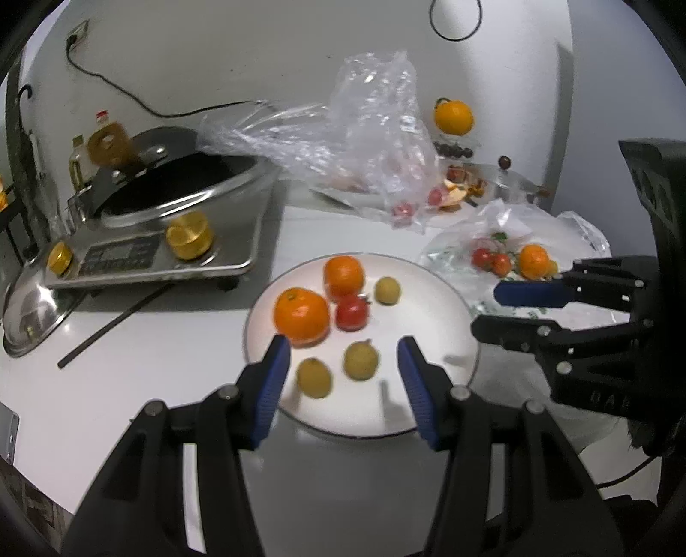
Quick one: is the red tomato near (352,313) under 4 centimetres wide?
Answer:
Yes
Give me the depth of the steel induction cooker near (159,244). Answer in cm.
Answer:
The steel induction cooker near (159,244) sits 20.6 centimetres from the camera.
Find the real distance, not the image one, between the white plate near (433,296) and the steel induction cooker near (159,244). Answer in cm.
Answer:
From the white plate near (433,296) to the steel induction cooker near (159,244) it is 26.2 centimetres.
